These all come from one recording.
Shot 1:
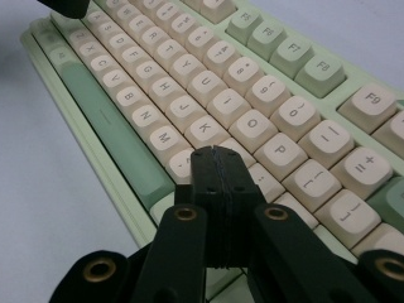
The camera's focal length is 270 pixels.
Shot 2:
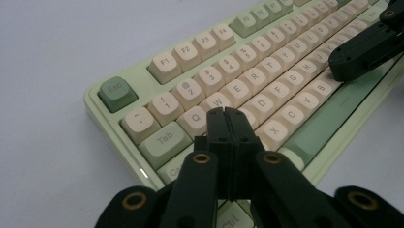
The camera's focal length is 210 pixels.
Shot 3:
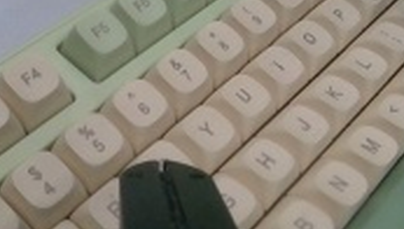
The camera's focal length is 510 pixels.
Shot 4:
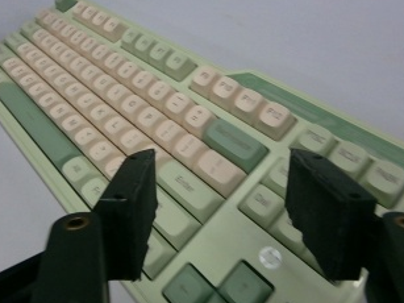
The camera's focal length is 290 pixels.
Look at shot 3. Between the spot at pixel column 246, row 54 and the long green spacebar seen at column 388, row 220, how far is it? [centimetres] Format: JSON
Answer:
{"estimate_cm": 6.9}
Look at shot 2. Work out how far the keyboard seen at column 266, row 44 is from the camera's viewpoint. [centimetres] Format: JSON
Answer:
{"estimate_cm": 17.1}
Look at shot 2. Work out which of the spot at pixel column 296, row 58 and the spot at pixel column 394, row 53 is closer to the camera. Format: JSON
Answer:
{"estimate": "spot at pixel column 394, row 53"}
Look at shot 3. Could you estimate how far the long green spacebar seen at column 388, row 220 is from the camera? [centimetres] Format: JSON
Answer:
{"estimate_cm": 15.0}
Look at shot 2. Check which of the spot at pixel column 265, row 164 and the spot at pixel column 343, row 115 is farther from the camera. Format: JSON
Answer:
{"estimate": "spot at pixel column 343, row 115"}
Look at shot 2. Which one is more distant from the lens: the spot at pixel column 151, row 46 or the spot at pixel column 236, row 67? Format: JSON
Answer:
{"estimate": "spot at pixel column 151, row 46"}
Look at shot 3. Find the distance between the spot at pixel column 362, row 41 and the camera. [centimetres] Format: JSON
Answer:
{"estimate_cm": 19.7}
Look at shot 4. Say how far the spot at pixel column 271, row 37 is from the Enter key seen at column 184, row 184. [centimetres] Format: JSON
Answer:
{"estimate_cm": 17.8}
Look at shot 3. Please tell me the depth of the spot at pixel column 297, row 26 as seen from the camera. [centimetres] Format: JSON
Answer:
{"estimate_cm": 19.0}
